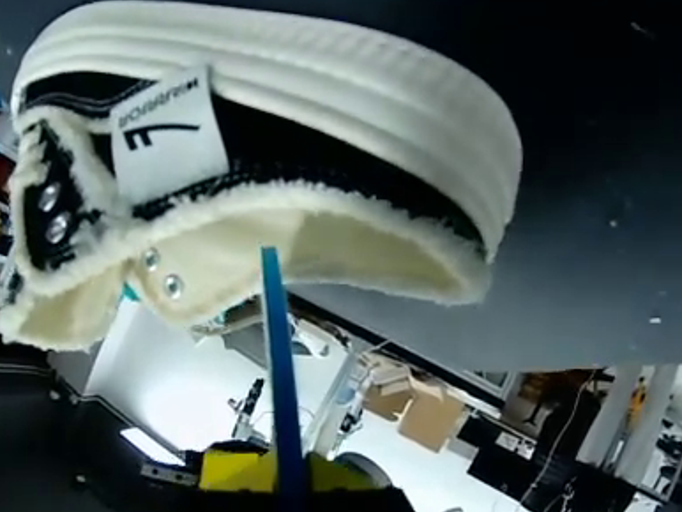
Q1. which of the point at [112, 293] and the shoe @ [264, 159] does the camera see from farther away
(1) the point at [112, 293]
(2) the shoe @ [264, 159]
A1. (1) the point at [112, 293]

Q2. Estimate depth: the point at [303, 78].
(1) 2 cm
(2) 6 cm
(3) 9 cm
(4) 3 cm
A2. (3) 9 cm

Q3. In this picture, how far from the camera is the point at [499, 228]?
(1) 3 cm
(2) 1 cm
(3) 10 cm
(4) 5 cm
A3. (3) 10 cm

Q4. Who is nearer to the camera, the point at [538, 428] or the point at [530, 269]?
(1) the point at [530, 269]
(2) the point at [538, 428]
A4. (1) the point at [530, 269]

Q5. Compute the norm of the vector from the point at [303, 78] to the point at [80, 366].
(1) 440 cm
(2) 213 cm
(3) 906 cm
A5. (1) 440 cm

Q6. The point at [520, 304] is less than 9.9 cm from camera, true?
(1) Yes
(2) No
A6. (2) No

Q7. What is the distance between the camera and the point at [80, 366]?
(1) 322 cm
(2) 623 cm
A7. (1) 322 cm

